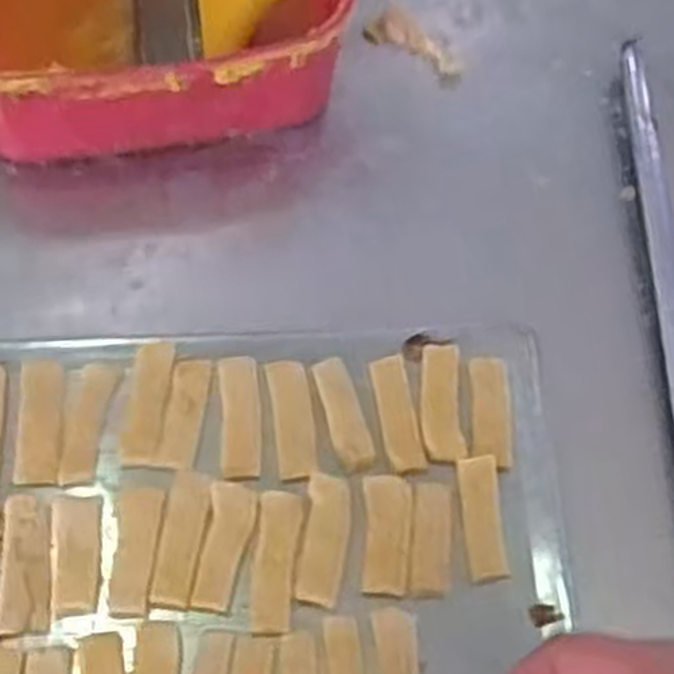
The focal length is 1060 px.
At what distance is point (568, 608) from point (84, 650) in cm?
20.1

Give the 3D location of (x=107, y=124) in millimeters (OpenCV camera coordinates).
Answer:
(-106, -98, 495)

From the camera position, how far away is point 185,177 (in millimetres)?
537

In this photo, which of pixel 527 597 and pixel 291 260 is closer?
pixel 527 597

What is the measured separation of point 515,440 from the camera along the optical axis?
0.472 meters

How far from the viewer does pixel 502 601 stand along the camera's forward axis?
443 mm

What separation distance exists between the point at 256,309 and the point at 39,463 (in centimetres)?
12.6

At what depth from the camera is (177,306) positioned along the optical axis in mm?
509

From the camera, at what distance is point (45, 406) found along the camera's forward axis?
47.0 centimetres

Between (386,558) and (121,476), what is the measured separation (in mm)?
119

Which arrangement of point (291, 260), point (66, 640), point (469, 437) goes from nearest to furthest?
point (66, 640), point (469, 437), point (291, 260)

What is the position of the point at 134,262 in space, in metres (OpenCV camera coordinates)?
(-0.098, -0.036, 0.515)

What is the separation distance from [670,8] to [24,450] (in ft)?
1.358

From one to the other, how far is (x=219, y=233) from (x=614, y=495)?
223 mm

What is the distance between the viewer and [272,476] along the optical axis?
1.507ft

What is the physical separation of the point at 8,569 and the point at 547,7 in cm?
41.1

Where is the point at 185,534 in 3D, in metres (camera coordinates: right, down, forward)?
(-0.064, 0.084, 0.447)

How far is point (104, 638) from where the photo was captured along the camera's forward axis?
1.405ft

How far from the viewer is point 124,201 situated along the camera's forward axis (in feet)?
1.740

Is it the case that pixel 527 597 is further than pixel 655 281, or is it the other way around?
pixel 655 281

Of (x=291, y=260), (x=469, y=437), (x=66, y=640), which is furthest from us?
(x=291, y=260)

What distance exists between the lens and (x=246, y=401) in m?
0.469

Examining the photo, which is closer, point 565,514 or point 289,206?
point 565,514
